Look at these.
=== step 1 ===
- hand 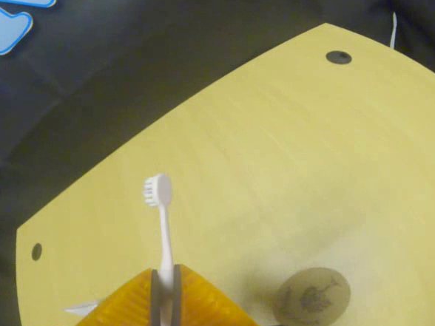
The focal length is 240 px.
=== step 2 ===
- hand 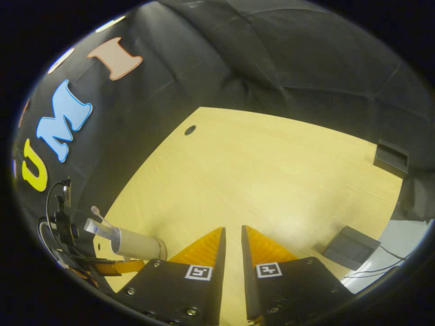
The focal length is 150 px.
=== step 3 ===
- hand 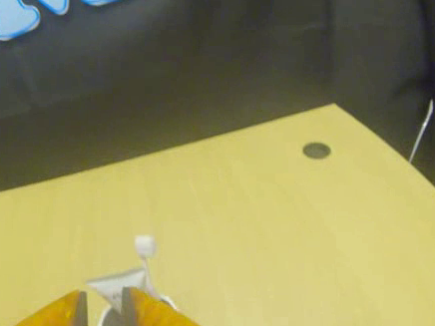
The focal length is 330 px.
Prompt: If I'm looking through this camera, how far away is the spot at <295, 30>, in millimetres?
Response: 628 millimetres

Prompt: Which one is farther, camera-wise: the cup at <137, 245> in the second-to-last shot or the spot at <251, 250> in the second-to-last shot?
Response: The cup at <137, 245> in the second-to-last shot

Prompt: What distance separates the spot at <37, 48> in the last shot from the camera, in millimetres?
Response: 533 millimetres

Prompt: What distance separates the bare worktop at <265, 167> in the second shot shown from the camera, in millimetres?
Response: 271 millimetres

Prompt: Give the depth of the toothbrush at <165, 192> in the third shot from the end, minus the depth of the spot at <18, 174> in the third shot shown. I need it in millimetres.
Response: -563 millimetres

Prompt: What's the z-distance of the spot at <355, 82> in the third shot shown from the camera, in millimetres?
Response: 715 millimetres

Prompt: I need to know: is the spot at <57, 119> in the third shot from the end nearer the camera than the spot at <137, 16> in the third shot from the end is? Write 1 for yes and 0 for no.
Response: 0

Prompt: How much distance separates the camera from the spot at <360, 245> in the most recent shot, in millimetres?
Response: 411 millimetres

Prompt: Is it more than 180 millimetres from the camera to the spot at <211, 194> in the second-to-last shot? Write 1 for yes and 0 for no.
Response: 1

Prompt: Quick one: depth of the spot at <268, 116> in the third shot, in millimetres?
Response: 747 millimetres

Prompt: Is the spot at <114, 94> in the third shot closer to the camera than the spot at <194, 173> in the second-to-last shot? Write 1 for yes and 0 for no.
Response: 0

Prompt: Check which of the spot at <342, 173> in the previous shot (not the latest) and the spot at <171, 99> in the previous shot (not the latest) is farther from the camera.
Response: The spot at <171, 99> in the previous shot (not the latest)

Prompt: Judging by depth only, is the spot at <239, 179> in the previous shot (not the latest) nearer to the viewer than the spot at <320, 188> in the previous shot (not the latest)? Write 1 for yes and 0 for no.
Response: 0

